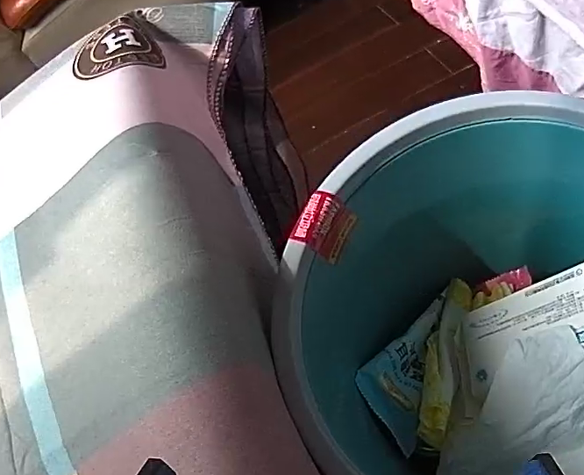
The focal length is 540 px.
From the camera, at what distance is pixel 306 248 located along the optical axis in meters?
0.27

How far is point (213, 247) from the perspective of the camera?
0.24 m

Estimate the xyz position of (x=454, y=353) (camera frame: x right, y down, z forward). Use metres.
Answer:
(0.110, 0.077, 0.349)

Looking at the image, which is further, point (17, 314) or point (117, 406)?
point (17, 314)

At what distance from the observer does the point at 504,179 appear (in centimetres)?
31.5

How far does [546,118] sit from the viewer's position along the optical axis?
26.6 centimetres

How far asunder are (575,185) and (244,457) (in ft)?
0.81

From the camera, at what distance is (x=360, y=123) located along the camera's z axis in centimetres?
89.9

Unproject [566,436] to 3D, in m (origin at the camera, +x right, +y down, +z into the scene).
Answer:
(0.161, 0.113, 0.271)

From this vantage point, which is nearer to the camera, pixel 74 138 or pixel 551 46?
pixel 74 138

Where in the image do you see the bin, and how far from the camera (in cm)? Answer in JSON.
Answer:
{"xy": [522, 332], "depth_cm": 31.7}

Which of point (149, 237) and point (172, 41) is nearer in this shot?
point (149, 237)

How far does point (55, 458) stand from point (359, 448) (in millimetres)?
142

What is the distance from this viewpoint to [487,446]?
29.3 cm

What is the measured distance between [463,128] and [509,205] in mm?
78

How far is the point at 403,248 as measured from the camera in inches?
13.32

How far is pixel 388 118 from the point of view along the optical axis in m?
0.88

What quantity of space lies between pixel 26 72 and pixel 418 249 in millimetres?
914
